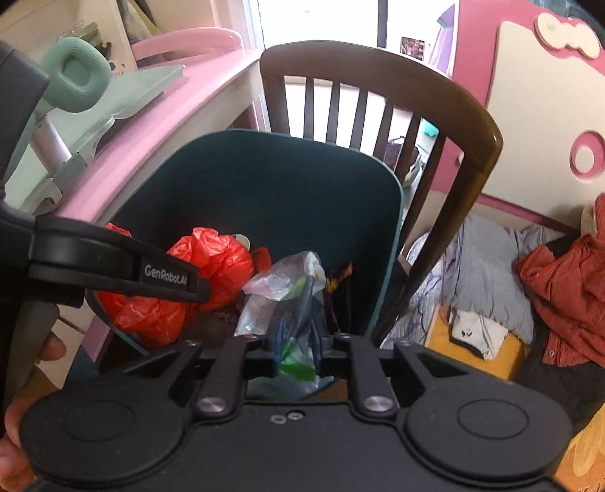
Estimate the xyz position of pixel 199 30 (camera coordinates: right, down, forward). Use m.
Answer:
(-0.210, -0.492, 0.440)

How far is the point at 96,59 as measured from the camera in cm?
16.5

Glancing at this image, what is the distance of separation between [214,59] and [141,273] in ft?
1.775

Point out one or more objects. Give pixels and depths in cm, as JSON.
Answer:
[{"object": "brown wooden chair", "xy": [378, 87], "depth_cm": 36.0}]

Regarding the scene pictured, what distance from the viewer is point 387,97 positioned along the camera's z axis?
36.0 cm

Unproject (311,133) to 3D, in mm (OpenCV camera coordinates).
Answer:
(32, -247, 528)

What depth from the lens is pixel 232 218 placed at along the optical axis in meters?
0.351

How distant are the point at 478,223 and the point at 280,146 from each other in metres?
0.446

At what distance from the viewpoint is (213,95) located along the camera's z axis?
0.356m

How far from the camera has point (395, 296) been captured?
19.64 inches

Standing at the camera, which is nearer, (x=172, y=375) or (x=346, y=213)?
(x=172, y=375)

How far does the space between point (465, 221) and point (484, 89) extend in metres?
0.264

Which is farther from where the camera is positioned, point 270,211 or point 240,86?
point 240,86

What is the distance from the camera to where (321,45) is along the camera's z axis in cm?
37.6

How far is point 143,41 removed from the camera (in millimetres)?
469

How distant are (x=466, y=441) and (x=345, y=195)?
10.02 inches

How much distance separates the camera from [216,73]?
15.30 inches

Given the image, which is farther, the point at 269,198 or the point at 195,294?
the point at 269,198
